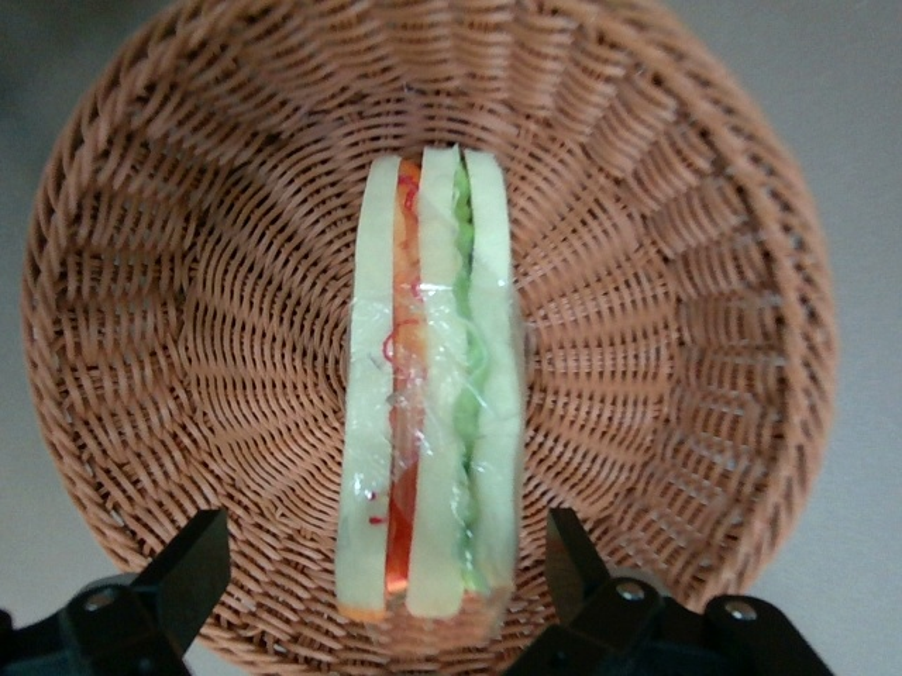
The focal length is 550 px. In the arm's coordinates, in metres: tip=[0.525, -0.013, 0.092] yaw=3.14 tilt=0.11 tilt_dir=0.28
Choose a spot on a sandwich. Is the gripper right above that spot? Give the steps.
Sandwich: at (430, 382)
Spot straight below the gripper: (414, 520)
Error right in the image ≈ 0.007 m
Error up in the image ≈ 0.045 m
Image right, in the arm's axes = (cos(yaw), sin(yaw)) = (cos(3.14), sin(3.14)) = (-1.000, 0.002)
Image up, in the arm's axes = (-sin(yaw), cos(yaw)) = (-0.002, -1.000)
Move = error right * image right + error up * image up = 0.007 * (-1.000, 0.002) + 0.045 * (-0.002, -1.000) = (-0.007, -0.045) m
Target = tip + move = (0.525, -0.013) + (-0.007, -0.045) = (0.518, -0.058) m
Distance to move = sqrt((-0.007)^2 + (-0.045)^2) = 0.046 m
Lined up (within 0.02 m)? 0.046 >= 0.02, so no
